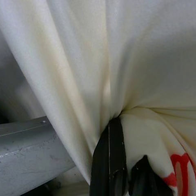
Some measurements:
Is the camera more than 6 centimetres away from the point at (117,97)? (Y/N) Y
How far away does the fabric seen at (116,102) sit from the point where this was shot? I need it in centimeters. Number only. 8.5
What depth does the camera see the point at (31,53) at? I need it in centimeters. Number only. 7.5
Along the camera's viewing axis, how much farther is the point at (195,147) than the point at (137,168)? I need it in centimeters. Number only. 3.1
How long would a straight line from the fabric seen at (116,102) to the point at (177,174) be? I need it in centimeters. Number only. 4.2
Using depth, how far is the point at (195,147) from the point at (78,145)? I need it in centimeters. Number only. 6.6
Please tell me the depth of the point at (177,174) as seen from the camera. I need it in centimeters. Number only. 7.1
